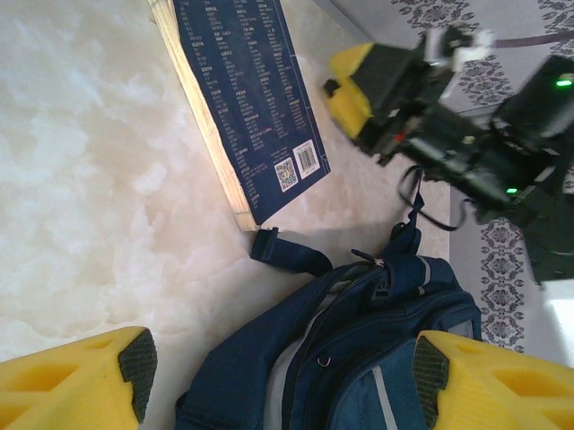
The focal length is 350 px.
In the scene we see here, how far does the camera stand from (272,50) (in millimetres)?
301

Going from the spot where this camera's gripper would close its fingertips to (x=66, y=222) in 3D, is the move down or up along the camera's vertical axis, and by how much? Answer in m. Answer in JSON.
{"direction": "up", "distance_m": 0.032}

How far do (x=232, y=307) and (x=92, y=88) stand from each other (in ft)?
0.589

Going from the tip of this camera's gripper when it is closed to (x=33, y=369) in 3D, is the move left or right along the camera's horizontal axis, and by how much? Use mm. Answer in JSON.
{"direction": "left", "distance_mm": 51}

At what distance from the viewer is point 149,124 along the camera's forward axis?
0.231 meters

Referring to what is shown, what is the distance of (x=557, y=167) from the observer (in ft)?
0.885

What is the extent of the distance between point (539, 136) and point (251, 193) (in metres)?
0.228

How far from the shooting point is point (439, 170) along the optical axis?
31.0cm

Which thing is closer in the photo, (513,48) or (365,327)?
(365,327)

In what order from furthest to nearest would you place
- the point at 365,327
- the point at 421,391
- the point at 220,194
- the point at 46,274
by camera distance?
the point at 365,327 → the point at 220,194 → the point at 46,274 → the point at 421,391

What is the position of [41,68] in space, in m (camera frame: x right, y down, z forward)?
(-0.128, -0.080, 0.187)

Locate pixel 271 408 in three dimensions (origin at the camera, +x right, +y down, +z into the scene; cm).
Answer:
(-0.6, 12.0, 21.9)

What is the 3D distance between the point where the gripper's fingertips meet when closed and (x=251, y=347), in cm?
15.8

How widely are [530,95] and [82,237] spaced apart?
334 mm

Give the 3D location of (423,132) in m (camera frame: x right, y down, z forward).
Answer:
(0.122, -0.074, 0.301)

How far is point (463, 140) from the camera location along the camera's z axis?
29.9 cm

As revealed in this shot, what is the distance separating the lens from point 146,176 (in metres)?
0.229

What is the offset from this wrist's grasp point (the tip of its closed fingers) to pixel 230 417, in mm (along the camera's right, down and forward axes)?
(-31, 85, 114)

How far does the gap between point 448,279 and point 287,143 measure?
0.964 feet

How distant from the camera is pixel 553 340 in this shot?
601 millimetres

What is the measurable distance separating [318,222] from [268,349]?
157 mm

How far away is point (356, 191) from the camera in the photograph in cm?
41.9

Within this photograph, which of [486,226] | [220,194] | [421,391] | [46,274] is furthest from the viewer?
[486,226]

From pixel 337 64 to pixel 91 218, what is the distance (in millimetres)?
228

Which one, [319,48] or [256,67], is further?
[319,48]

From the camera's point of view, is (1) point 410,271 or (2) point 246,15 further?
(1) point 410,271

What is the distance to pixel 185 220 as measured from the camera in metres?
0.249
